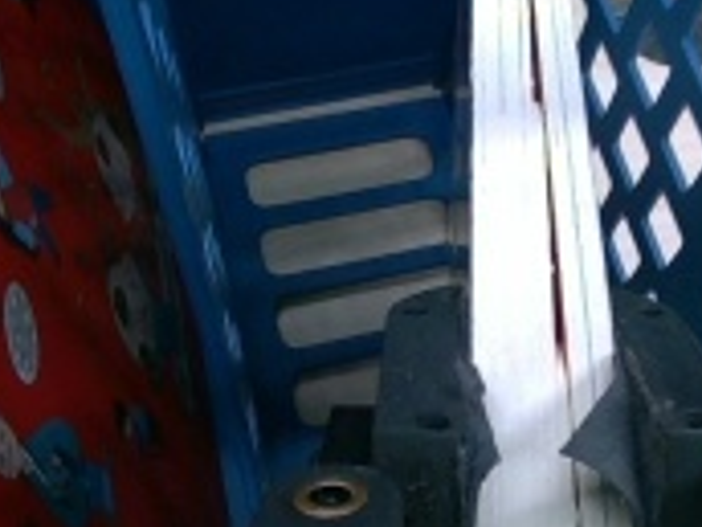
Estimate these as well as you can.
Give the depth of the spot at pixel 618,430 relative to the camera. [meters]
0.086 m
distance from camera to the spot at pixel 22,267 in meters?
0.155 m
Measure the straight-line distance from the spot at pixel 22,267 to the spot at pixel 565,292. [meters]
0.098 m
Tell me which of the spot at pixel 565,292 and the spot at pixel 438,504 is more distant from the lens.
the spot at pixel 565,292
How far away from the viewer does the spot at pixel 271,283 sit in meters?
0.264 m
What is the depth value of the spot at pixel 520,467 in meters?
0.086 m
